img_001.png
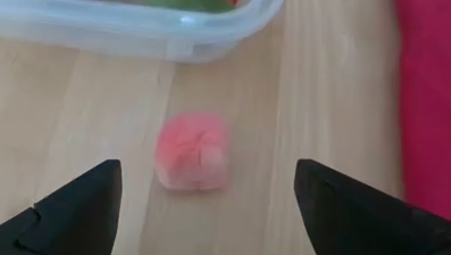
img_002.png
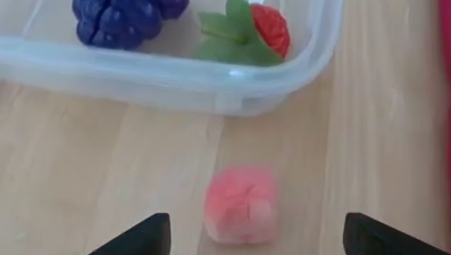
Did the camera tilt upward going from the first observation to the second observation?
Yes
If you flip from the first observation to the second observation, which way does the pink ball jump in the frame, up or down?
Down
